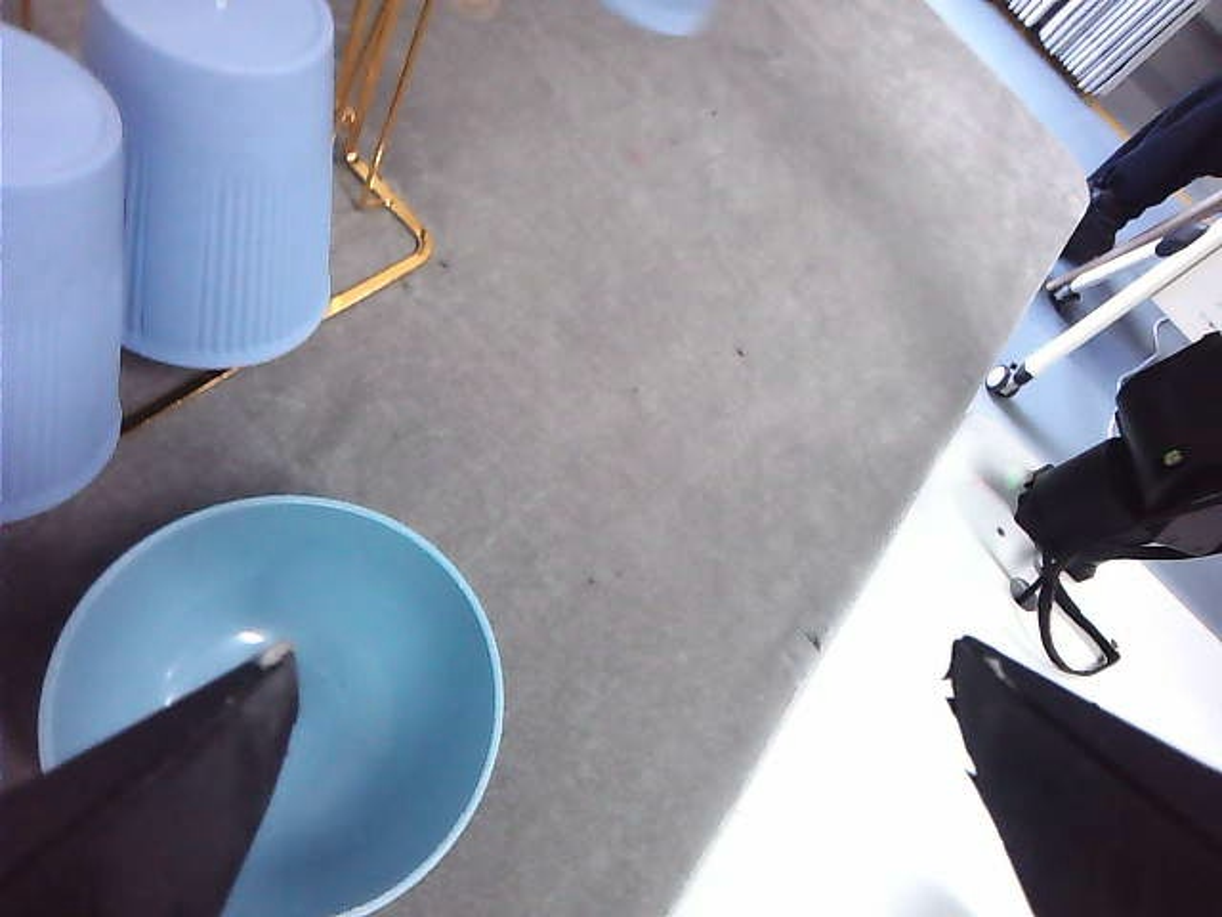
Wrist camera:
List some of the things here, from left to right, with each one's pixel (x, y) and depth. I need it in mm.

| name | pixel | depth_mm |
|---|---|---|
| light blue plastic cup | [62, 178] | 184 |
| light blue plastic cup | [226, 106] | 221 |
| blue bowl | [396, 736] | 286 |

